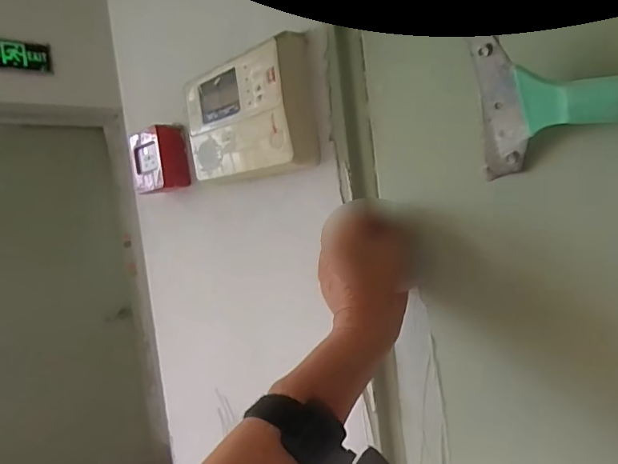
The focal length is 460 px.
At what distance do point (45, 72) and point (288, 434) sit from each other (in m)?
2.439

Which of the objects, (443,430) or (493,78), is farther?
(443,430)

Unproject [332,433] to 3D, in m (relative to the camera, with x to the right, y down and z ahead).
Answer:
(0.014, 0.124, 0.284)

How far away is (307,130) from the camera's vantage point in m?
0.445

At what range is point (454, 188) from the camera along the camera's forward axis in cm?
40.0

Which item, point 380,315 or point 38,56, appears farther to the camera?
point 38,56

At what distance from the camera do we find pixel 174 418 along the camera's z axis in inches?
30.11

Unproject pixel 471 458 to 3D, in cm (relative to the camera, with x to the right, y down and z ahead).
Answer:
(13.6, 19.0, 38.9)

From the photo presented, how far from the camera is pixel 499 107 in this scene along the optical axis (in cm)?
30.9

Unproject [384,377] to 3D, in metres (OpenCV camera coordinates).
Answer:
(0.073, 0.141, 0.448)

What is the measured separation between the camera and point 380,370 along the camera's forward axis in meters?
0.450

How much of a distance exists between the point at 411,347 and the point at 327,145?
20.3 centimetres

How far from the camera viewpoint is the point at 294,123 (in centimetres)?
43.7

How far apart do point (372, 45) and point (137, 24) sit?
428mm

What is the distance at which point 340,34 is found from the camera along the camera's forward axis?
420mm

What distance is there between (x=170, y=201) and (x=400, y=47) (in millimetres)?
397

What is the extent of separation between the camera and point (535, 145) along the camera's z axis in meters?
0.311

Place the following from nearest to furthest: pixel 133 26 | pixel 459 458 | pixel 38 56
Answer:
pixel 459 458, pixel 133 26, pixel 38 56

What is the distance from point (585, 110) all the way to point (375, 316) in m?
0.182

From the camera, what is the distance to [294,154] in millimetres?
439

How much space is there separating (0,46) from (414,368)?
84.75 inches

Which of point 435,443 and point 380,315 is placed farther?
point 435,443

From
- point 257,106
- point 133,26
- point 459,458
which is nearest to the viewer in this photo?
point 459,458
